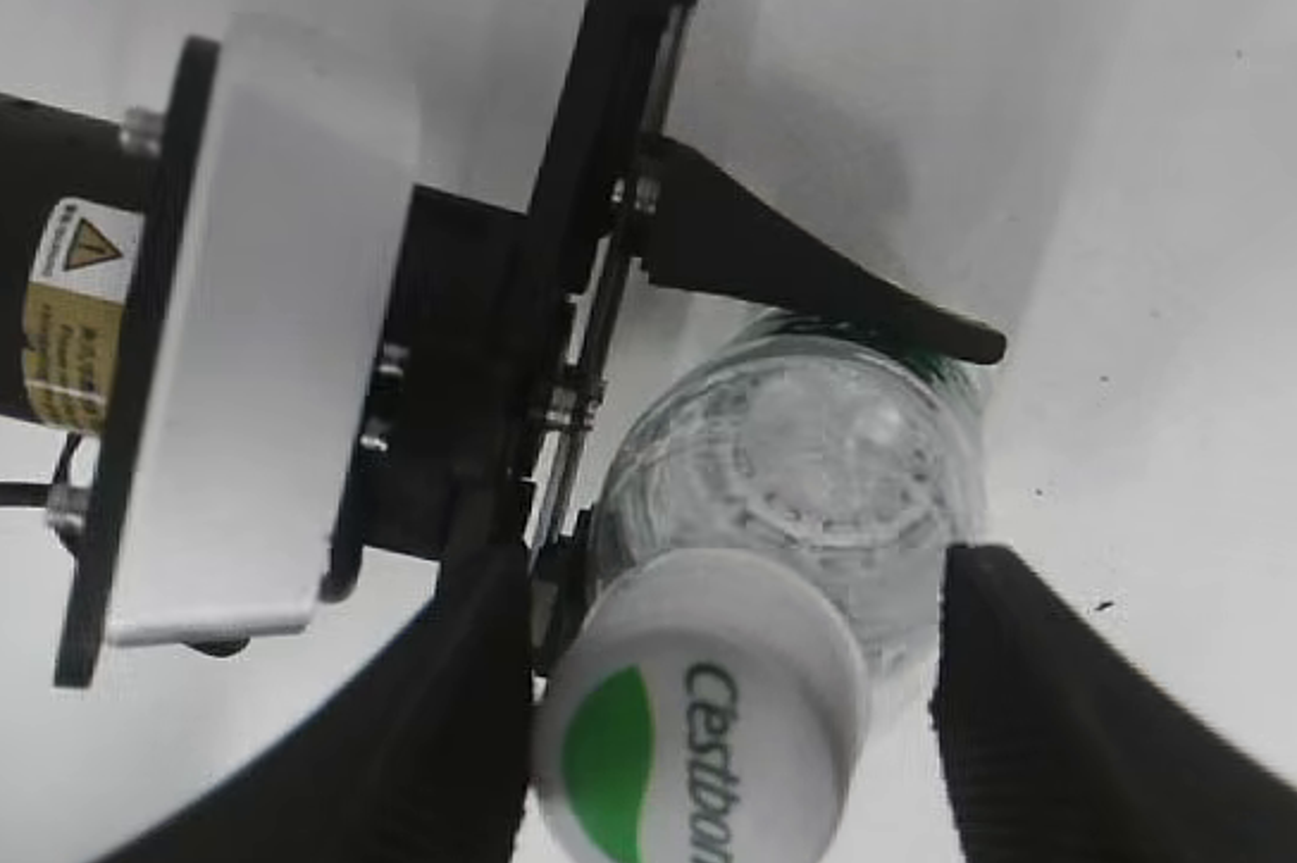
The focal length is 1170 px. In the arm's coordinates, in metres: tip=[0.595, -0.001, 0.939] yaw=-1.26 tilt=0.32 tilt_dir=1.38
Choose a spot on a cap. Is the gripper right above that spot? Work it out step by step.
Cap: pixel (725, 778)
Spot straight below the gripper: (740, 635)
Gap right in the picture: about 0.004 m
Gap up in the picture: about -0.004 m
Picture right, in the arm's axes = (cos(yaw), sin(yaw)) = (cos(-1.26), sin(-1.26)) = (0.306, -0.952)
Picture up, in the arm's axes = (-sin(yaw), cos(yaw)) = (0.952, 0.306)
Move = gap right * picture right + gap up * picture up = 0.004 * (0.306, -0.952) + (-0.004) * (0.952, 0.306) = (-0.003, -0.005) m
Target = tip + move = (0.595, -0.001) + (-0.003, -0.005) = (0.592, -0.006) m
Distance to move = sqrt((-0.003)^2 + (-0.005)^2) = 0.006 m
Lined up (within 0.02 m)? 0.006 < 0.02, so yes
